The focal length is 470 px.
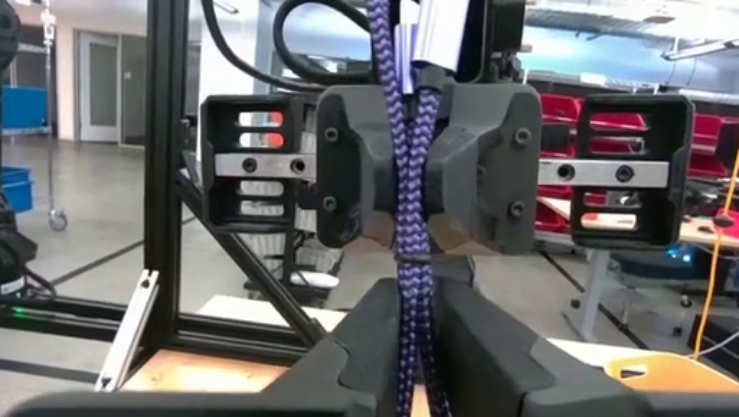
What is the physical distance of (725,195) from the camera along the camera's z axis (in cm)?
250.6

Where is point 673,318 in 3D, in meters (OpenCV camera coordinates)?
(2.038, 0.735, 3.066)

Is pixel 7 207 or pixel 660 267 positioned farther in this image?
pixel 660 267

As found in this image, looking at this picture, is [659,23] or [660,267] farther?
[659,23]

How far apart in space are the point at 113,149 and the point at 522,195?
19.770ft

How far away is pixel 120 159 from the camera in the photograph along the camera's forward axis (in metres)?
5.289

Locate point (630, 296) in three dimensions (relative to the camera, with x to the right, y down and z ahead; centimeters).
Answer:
(180.0, 60.7, 316.6)

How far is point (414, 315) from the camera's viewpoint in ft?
0.316

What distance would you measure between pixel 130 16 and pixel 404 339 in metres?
5.532

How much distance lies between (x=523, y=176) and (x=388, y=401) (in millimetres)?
94

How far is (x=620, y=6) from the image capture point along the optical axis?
4.364m

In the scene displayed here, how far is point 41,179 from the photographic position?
3.917 meters

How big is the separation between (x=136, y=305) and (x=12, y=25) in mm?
381

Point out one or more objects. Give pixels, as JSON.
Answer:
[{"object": "strands", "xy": [414, 316]}]

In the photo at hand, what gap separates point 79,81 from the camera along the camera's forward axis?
15.722 ft

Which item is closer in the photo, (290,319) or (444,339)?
(444,339)

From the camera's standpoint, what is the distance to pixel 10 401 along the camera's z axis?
5.482 ft

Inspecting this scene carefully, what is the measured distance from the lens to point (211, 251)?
3246mm
